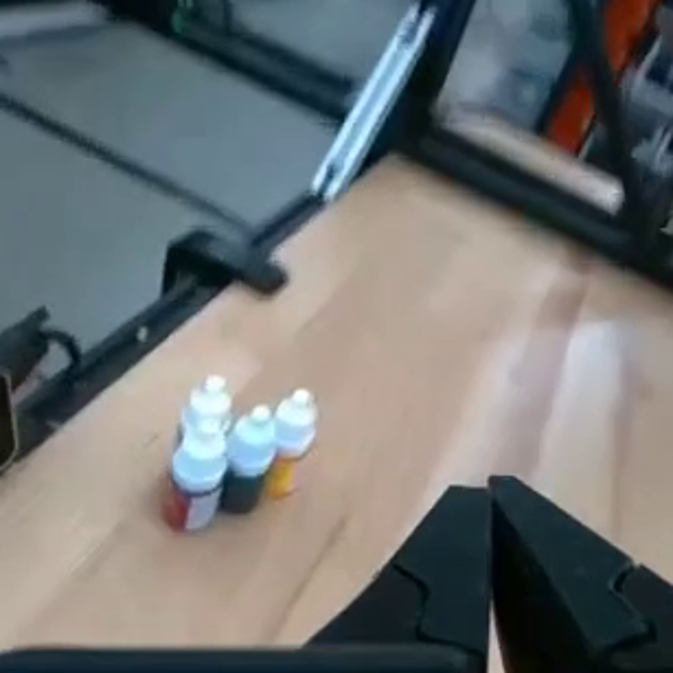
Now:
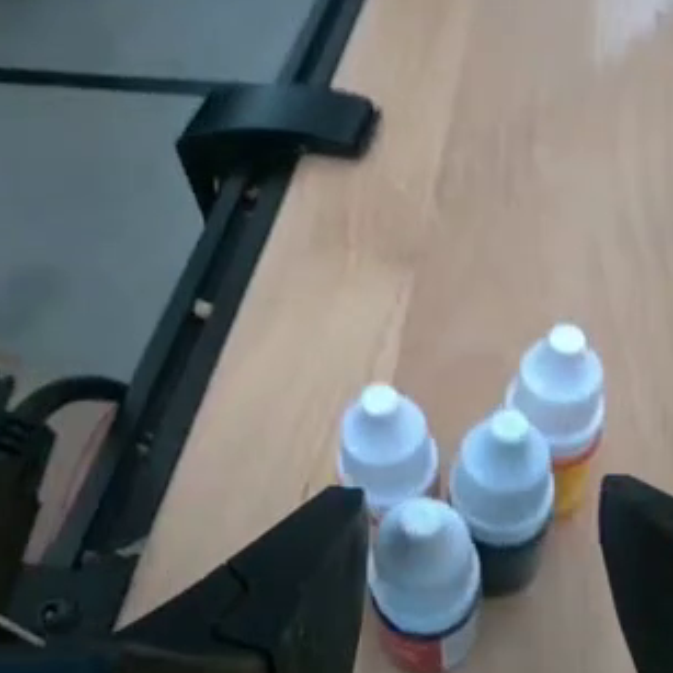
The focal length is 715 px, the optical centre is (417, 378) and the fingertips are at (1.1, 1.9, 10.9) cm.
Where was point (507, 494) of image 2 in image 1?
[251, 445]
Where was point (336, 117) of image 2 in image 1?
[264, 272]
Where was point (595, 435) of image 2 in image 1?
[303, 450]
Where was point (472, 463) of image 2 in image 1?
[239, 428]
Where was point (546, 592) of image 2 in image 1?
[254, 522]
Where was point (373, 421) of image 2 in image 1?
[207, 392]
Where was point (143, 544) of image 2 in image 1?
[60, 425]
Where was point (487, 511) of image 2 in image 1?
[239, 451]
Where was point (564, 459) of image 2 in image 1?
[285, 456]
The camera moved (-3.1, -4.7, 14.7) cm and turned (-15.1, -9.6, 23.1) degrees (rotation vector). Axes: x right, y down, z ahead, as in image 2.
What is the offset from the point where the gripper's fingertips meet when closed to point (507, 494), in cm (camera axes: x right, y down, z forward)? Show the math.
Match in image 1: (251, 445)
Lens distortion: small
With the camera's turn undone = (251, 445) rotated by (15.1, 9.6, -23.1) degrees = (372, 296)
Disparity in y = 296 − 494 = -198 px
Pixels from centre = 296 − 378 = -82 px
Depth = (focal length × move down − pixels from centre × move ahead) / disparity = (715 × (-4.7) − (-82) × 14.7) / (-198) = (-3360.5 − (-1205.4)) / (-198) = -2155.1 / (-198) = 10.9 cm
Right of the camera = (x − centre x) × depth / focal length = (507 − 417) × 10.9 / 715 = 1.4 cm
Down from the camera = (y − centre y) × depth / focal length = (494 − 378) × 10.9 / 715 = 1.8 cm
From the fingertips = (right, down, depth) − fingertips = (1.4, 1.8, 10.9) − (1.1, 1.9, 10.9) = (0.3, -0.1, 0.0) cm
Would the fingertips close on that exact spot? yes
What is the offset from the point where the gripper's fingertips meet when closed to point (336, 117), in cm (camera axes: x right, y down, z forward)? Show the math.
Match in image 1: (264, 272)
Lens distortion: small
With the camera's turn undone = (264, 272) rotated by (15.1, 9.6, -23.1) degrees = (309, 127)
Disparity in x = 309 − 336 = -27 px
Pixels from centre = 309 − 417 = -108 px
Depth = (focal length × move right − pixels from centre × move ahead) / disparity = (715 × (-3.1) − (-108) × 14.7) / (-27) = (-2216.5 − (-1587.6)) / (-27) = -628.9 / (-27) = 23.3 cm
Right of the camera = (x − centre x) × depth / focal length = (336 − 417) × 23.3 / 715 = -2.6 cm
Down from the camera = (y − centre y) × depth / focal length = (117 − 378) × 23.3 / 715 = -8.5 cm
From the fingertips = (right, down, depth) − fingertips = (-2.6, -8.5, 23.3) − (1.1, 1.9, 10.9) = (-3.7, -10.4, 12.4) cm
Would the fingertips close on that exact spot? no
